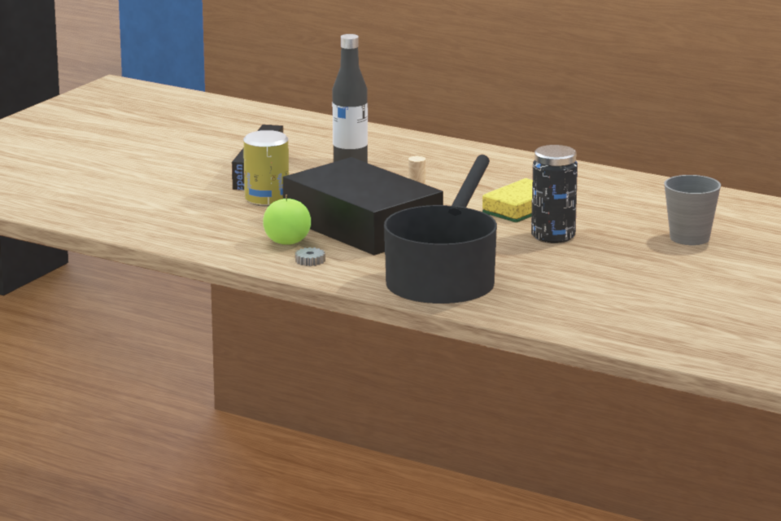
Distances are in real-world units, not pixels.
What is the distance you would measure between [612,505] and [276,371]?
807 millimetres

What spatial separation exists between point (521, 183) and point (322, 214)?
36.1cm

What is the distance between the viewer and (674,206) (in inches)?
147.32

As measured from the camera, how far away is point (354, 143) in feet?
13.378

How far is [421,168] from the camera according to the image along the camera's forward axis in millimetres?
3948

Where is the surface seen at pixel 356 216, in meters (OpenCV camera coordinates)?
(-0.053, -0.068, 3.728)

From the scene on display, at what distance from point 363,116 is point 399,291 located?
59.2 centimetres

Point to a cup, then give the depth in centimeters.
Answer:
(691, 207), 372.8 centimeters

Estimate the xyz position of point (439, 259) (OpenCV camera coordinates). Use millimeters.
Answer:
(73, -2, 3507)

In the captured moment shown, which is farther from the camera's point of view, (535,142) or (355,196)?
(535,142)

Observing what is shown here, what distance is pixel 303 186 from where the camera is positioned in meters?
3.811

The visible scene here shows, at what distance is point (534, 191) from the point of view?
12.320 ft

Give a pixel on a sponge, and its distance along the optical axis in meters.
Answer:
(510,201), 3.858 meters

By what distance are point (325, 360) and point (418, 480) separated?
0.335 meters

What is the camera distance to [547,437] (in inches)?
188.17

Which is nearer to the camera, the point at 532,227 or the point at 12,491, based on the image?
the point at 532,227

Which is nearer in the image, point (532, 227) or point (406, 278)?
point (406, 278)

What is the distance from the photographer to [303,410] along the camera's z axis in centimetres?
508.5

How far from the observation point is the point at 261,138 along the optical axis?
3.910 metres
